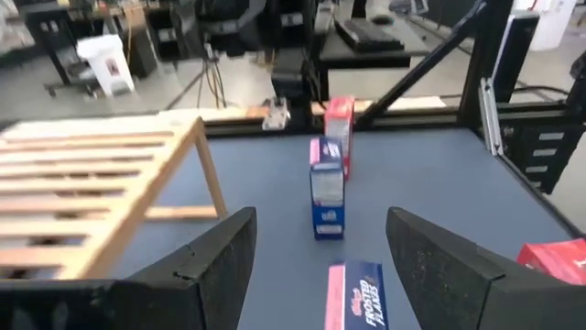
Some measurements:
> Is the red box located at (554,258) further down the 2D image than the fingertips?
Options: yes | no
yes
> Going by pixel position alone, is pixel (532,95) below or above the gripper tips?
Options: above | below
above
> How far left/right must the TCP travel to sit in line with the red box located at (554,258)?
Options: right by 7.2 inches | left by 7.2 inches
right by 7.2 inches
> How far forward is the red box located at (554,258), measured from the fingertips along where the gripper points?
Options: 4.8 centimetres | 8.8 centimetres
8.8 centimetres
